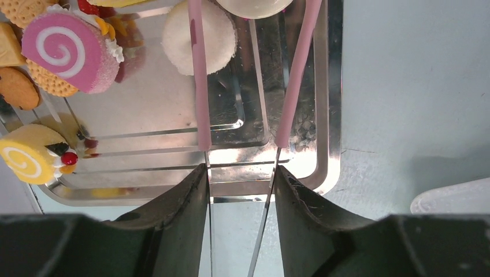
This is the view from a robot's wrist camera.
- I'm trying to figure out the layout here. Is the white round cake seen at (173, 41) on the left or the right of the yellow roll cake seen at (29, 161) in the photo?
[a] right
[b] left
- [a] right
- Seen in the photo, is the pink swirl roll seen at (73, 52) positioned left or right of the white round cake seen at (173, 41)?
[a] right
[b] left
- [b] left
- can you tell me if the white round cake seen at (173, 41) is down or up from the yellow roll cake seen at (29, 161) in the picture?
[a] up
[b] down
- [a] up
